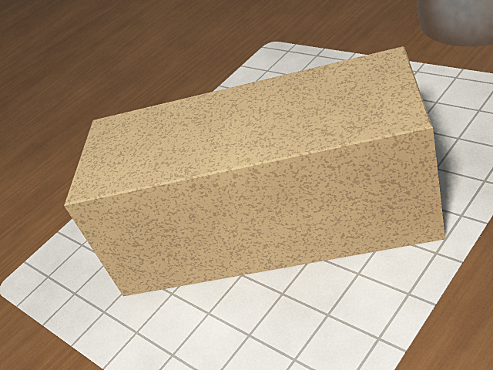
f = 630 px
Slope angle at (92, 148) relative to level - 0 deg
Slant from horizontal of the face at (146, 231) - 90 deg
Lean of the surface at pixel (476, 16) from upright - 1 deg
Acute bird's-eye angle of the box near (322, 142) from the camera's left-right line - 1 deg
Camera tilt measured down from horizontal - 39 deg
